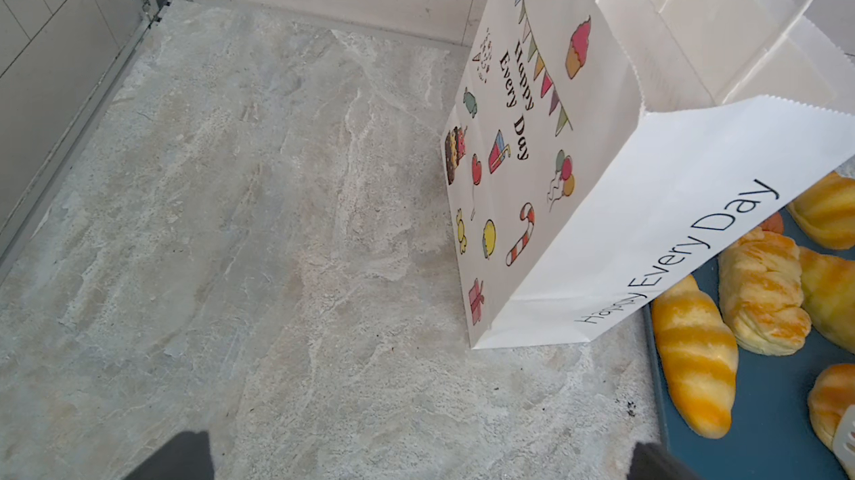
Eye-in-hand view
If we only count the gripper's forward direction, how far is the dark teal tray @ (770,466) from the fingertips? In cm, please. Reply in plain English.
The axial distance from the jaws to the dark teal tray @ (770,466) is 17 cm.
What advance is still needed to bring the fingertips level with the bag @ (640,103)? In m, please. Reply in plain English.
Depth-wise, along the approach, the bag @ (640,103) lies in front of the fingers by 0.10 m.
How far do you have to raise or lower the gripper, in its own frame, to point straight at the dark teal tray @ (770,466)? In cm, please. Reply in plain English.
For the arm to point straight at the dark teal tray @ (770,466), its up/down shift in gripper coordinates is 26 cm down.
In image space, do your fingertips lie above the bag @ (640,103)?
No.
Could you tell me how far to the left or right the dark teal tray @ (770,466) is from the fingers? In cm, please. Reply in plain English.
The TCP must translate sideways to align with the dark teal tray @ (770,466), by 29 cm right.
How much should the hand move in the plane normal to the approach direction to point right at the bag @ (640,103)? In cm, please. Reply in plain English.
To center the bag @ (640,103) on the tool axis, the gripper moves 8 cm right and 4 cm up.
